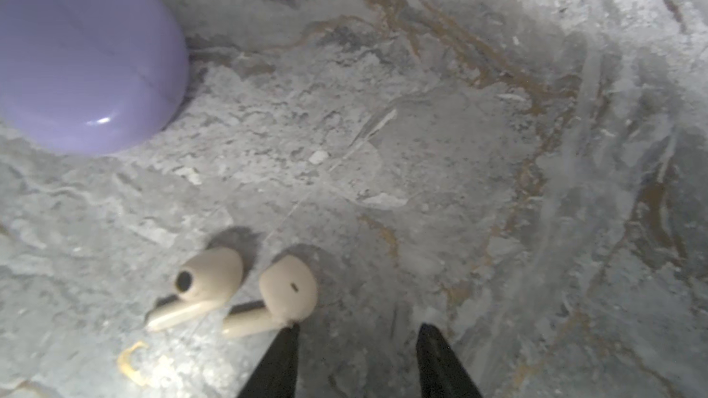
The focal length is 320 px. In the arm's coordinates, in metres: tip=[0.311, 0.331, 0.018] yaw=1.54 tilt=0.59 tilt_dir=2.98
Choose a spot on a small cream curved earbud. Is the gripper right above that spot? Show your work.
Small cream curved earbud: pixel (287, 281)
Where the gripper would land: (352, 332)
Error right in the picture ~ -0.021 m
Error up in the picture ~ 0.016 m
Picture right, in the arm's axes = (cos(yaw), sin(yaw)) = (cos(1.54), sin(1.54)) = (0.031, 1.000)
Picture up, in the arm's axes = (-sin(yaw), cos(yaw)) = (-1.000, 0.031)
Move = error right * picture right + error up * picture up = -0.021 * (0.031, 1.000) + 0.016 * (-1.000, 0.031) = (-0.017, -0.021) m
New position = tip + move = (0.311, 0.331) + (-0.017, -0.021) = (0.294, 0.310) m
Distance to move = sqrt((-0.017)**2 + (-0.021)**2) = 0.027 m
Lined up (within 0.02 m)? 0.027 >= 0.02, so no
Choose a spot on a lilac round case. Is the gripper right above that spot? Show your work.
Lilac round case: pixel (82, 46)
Where the gripper would land: (352, 332)
Error right in the picture ~ -0.072 m
Error up in the picture ~ 0.077 m
Picture right, in the arm's axes = (cos(yaw), sin(yaw)) = (cos(1.54), sin(1.54)) = (0.031, 1.000)
Picture up, in the arm's axes = (-sin(yaw), cos(yaw)) = (-1.000, 0.031)
Move = error right * picture right + error up * picture up = -0.072 * (0.031, 1.000) + 0.077 * (-1.000, 0.031) = (-0.079, -0.070) m
New position = tip + move = (0.311, 0.331) + (-0.079, -0.070) = (0.232, 0.261) m
Distance to move = sqrt((-0.079)**2 + (-0.070)**2) = 0.106 m
Lined up (within 0.02 m)? 0.106 >= 0.02, so no
